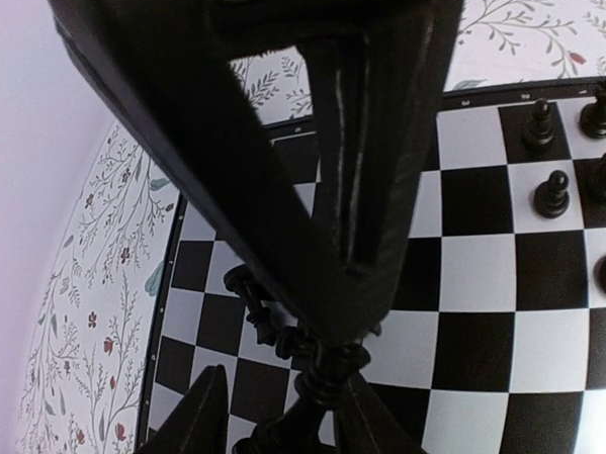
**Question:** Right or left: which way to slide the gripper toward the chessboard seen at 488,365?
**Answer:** Right

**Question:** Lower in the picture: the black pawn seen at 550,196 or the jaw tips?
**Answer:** The jaw tips

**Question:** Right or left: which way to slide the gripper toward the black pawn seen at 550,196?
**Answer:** Right

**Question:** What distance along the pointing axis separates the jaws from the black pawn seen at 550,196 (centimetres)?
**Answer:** 3.4 centimetres

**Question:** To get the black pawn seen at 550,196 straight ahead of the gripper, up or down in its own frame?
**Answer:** Up

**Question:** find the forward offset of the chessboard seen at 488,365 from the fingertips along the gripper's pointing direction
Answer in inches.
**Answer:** 0.3 inches

